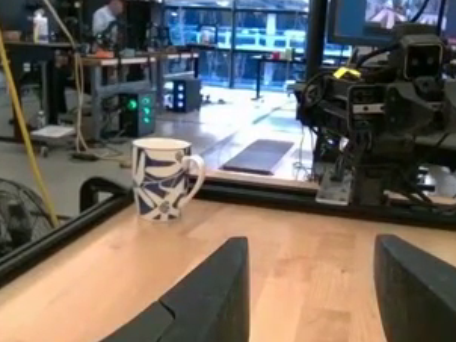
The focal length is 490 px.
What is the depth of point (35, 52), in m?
3.84
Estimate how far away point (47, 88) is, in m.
4.19
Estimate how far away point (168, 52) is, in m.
5.02
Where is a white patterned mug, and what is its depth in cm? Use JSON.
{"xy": [163, 159], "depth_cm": 65.8}
